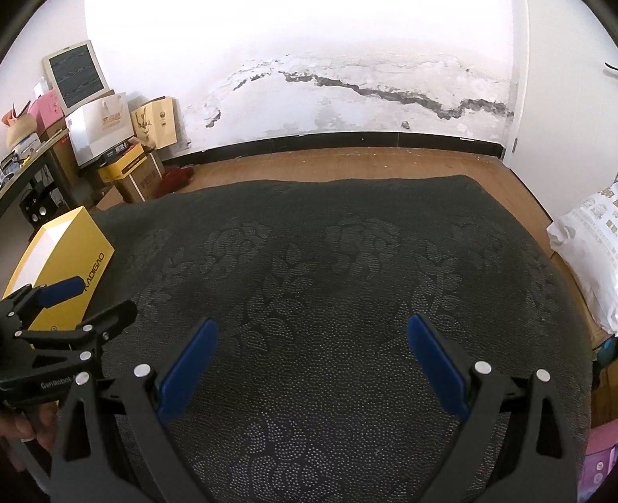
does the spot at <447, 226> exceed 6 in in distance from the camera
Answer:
Yep
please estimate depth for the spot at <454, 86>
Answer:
39.7 in.
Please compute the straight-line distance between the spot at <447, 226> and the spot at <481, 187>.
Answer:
Straight line: 6.1 in.
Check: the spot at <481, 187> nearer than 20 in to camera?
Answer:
Yep
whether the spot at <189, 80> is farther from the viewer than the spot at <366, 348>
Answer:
Yep
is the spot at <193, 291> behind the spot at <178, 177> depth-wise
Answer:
Nope
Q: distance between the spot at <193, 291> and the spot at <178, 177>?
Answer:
Best guess: 54.7 in.
